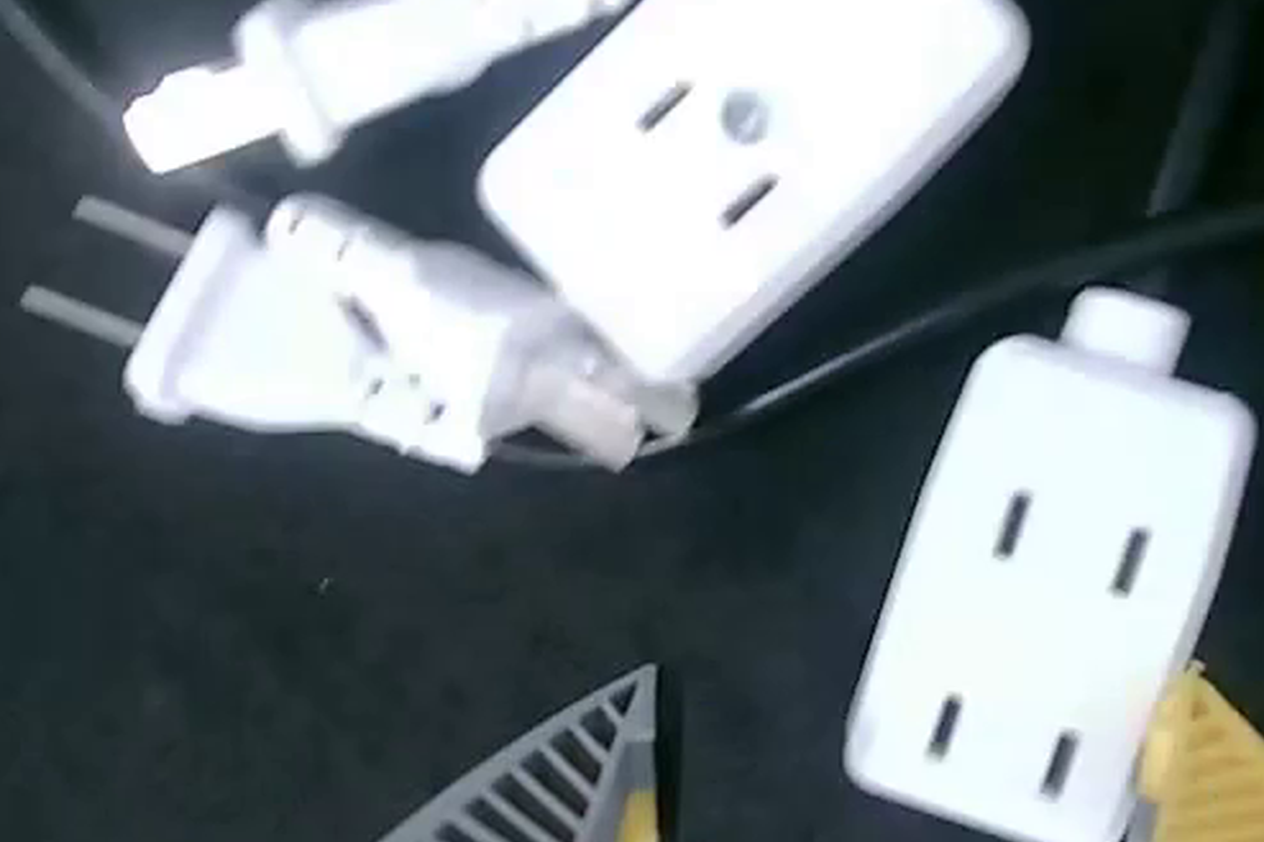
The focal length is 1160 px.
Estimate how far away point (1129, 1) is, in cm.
12.4
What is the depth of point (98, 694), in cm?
16.8
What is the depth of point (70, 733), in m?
0.17
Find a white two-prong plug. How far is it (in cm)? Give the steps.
Pixel: (333, 321)
Edges: (346, 430), (380, 223)
Size in pixels = √((380 − 346)² + (430 − 223)²) = 210 px
True size ≈ 2.5 cm
Distance from the camera = focal length × true size ÷ size in pixels = 1160 × 2.5 ÷ 210 = 13.8 cm
